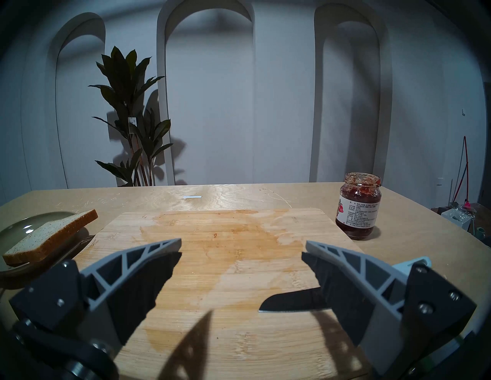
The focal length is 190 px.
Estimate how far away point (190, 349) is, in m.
0.109
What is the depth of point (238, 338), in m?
0.118
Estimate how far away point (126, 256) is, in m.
0.077
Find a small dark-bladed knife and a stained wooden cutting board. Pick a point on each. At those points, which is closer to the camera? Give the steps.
Small dark-bladed knife: at (290, 302), depth: about 14.6 cm
Stained wooden cutting board: at (213, 238), depth: about 24.0 cm
Compare the depths: 14.6 < 24.0
Answer: small dark-bladed knife
